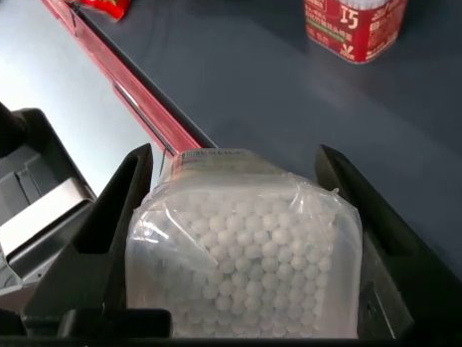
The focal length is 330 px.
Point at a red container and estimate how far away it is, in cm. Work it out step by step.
Position in the image: (358, 32)
Opposite edges: (307, 26), (399, 26)
Apparent span = 399 - 307 = 92 px
Physical span: about 8.1 cm
Depth = focal length * physical span / apparent span = 330 * 8.1 / 92 = 29.1 cm
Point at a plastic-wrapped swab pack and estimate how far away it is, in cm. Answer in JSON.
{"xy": [244, 237], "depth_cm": 8.2}
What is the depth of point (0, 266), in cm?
154.0
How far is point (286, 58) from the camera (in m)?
0.339
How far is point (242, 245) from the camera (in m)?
0.082
